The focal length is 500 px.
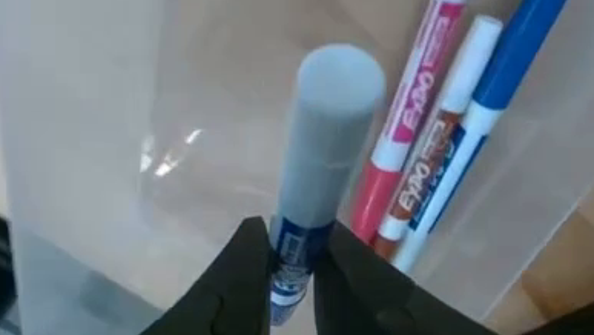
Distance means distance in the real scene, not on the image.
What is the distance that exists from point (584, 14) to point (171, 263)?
0.661ft

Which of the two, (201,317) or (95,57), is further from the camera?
(95,57)

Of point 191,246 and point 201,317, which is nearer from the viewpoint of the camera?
point 201,317

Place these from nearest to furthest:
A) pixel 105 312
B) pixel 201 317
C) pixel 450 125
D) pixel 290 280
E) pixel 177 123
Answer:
1. pixel 201 317
2. pixel 290 280
3. pixel 450 125
4. pixel 177 123
5. pixel 105 312

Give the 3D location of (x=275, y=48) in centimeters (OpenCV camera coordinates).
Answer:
(-0.8, -4.2, 17.4)

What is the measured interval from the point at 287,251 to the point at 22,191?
0.195 m

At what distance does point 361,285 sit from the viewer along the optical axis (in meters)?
0.075

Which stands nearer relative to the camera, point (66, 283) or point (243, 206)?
point (243, 206)

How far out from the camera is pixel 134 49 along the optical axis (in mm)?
179

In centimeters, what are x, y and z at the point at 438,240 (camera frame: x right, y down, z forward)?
(5.9, 3.1, 21.8)

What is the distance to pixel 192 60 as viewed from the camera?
17.9cm

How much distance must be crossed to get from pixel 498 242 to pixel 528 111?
6.3 cm

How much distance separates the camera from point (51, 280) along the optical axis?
0.272 m

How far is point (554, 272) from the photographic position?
226 mm

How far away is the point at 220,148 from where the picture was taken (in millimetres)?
203

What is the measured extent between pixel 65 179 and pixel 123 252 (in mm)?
50

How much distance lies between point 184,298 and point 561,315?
0.750 ft

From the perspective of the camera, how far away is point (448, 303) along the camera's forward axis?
2.68 inches

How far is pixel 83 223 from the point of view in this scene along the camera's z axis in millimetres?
241

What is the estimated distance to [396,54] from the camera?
0.561ft

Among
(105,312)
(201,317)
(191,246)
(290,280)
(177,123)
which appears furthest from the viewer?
(105,312)

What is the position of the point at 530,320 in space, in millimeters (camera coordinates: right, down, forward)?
(108, 71, 246)

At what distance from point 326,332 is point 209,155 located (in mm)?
124
